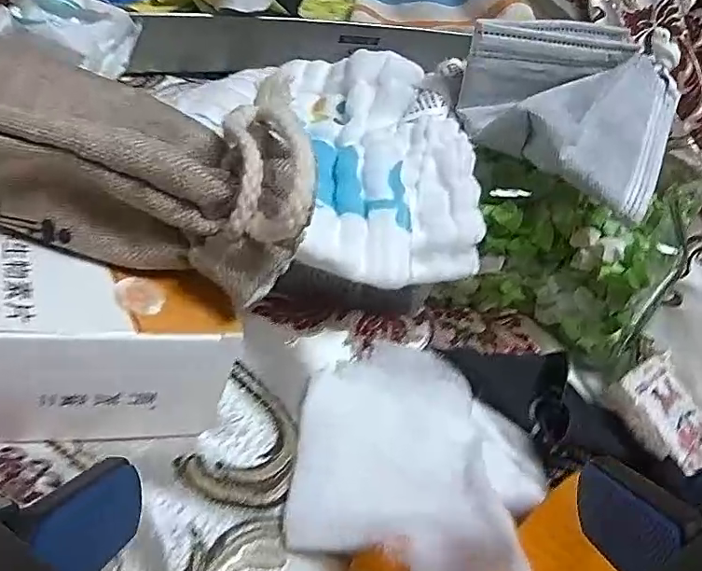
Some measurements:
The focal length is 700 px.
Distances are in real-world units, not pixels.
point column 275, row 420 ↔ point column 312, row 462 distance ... 2.4 centimetres
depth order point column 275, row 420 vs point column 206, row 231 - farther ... point column 275, row 420
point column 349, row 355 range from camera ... 26.0 centimetres
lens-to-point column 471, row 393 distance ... 25.9 centimetres
